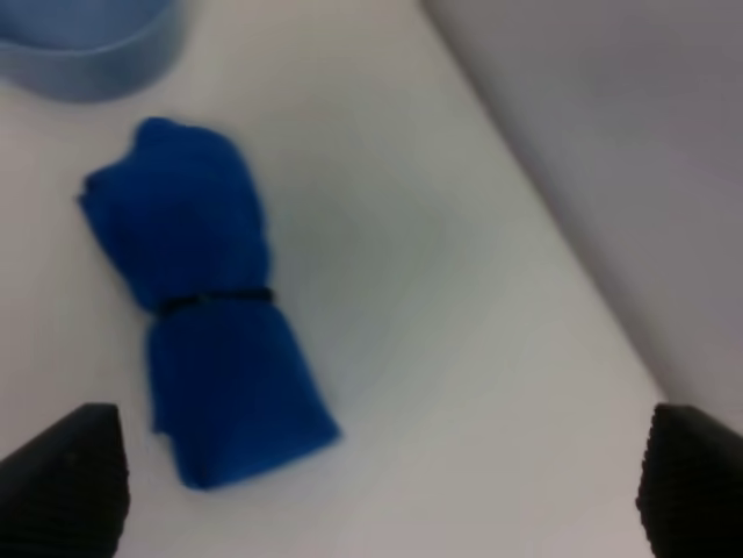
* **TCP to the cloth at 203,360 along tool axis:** 15 cm.
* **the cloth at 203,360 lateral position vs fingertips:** Left 7 cm.
